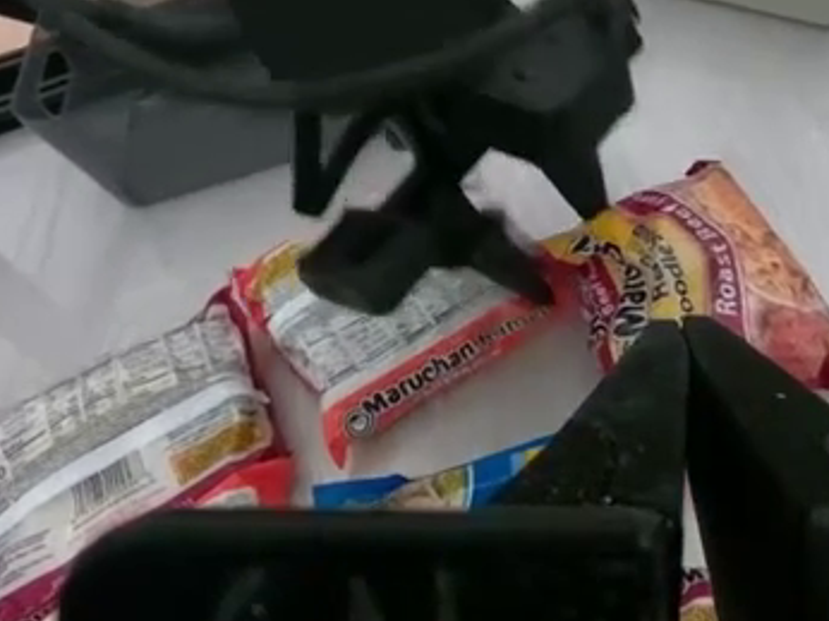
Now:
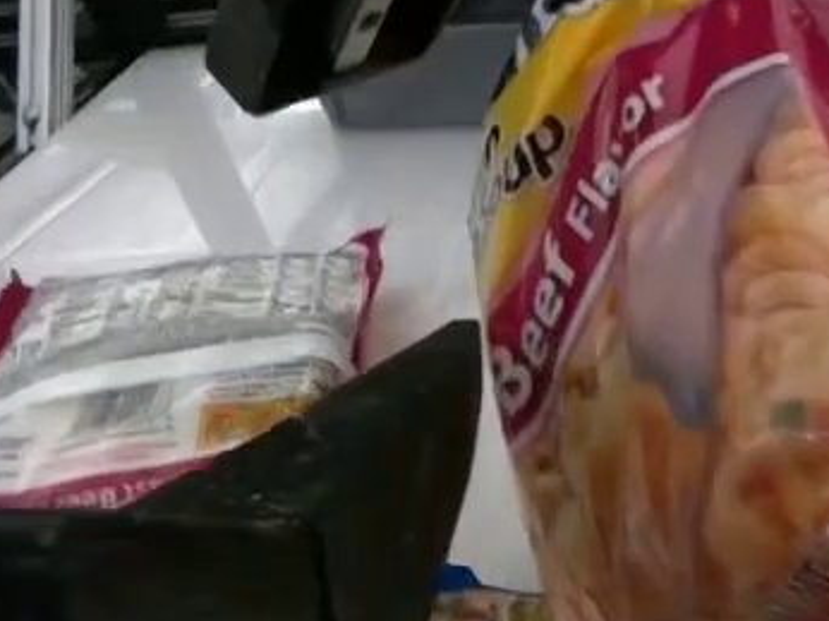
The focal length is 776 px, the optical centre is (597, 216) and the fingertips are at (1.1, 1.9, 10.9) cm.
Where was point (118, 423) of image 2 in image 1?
[112, 493]
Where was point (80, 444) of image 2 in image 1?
[91, 517]
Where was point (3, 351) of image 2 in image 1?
out of view
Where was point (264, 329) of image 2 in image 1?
[185, 392]
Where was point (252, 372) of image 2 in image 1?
[194, 423]
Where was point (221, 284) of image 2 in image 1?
[130, 373]
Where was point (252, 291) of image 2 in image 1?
[158, 369]
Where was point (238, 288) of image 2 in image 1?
[146, 372]
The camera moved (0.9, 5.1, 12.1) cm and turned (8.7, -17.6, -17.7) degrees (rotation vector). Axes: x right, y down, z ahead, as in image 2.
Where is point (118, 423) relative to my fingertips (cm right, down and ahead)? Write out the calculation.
In image 1: (112, 493)
Lens distortion: small
Corrected for the turn = (112, 493) rotated by (-8.7, 17.6, 17.7) degrees = (311, 467)
Parallax in x = 311 - 118 = 193 px
Pixels from centre = 311 - 597 = -286 px
Depth = (focal length * move right - pixels from centre * move ahead) / parallax = (776 * 0.9 - (-286) * 12.1) / 193 = (698.4 - (-3460.6)) / 193 = 4159 / 193 = 21.5 cm
Right of the camera: about -13.4 cm
Down from the camera: about 5.8 cm
From the fingertips = (right, down, depth) - fingertips = (-13.4, 5.8, 21.5) - (1.1, 1.9, 10.9) = (-14.5, 3.9, 10.6) cm
Would closing now pinch that exact spot? no
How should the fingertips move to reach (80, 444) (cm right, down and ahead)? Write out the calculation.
In image 1: (91, 517)
Lens distortion: small
Corrected for the turn = (91, 517) rotated by (-8.7, 17.6, 17.7) degrees = (288, 481)
Parallax in x = 288 - 80 = 208 px
Pixels from centre = 288 - 597 = -309 px
Depth = (focal length * move right - pixels from centre * move ahead) / parallax = (776 * 0.9 - (-309) * 12.1) / 208 = (698.4 - (-3738.9)) / 208 = 4437.3 / 208 = 21.3 cm
Right of the camera: about -14.4 cm
Down from the camera: about 6.4 cm
From the fingertips = (right, down, depth) - fingertips = (-14.4, 6.4, 21.3) - (1.1, 1.9, 10.9) = (-15.5, 4.5, 10.4) cm
Would closing now pinch that exact spot? no
